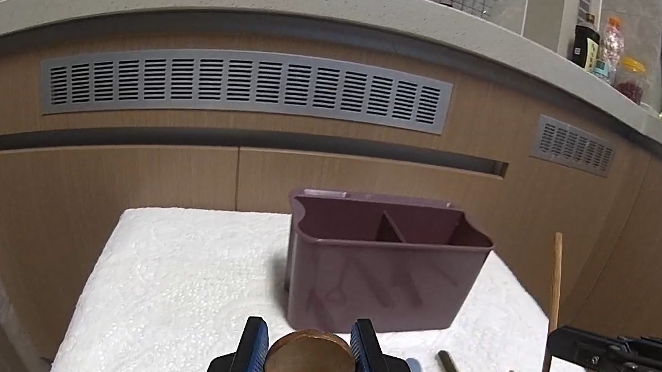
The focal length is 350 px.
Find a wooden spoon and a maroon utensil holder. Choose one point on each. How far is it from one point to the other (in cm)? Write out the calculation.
Wooden spoon: pixel (310, 367), depth ~ 11.6 cm
Maroon utensil holder: pixel (398, 262), depth ~ 28.2 cm
Offset across the image ~ 7.8 cm
Depth offset = 28.2 - 11.6 = 16.6 cm
Total distance = sqrt(offset across the image**2 + depth offset**2) = sqrt(7.8**2 + 16.6**2) = 18.3 cm
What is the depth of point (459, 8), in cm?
85.6
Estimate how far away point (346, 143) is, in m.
0.486
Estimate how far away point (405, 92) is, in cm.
44.4
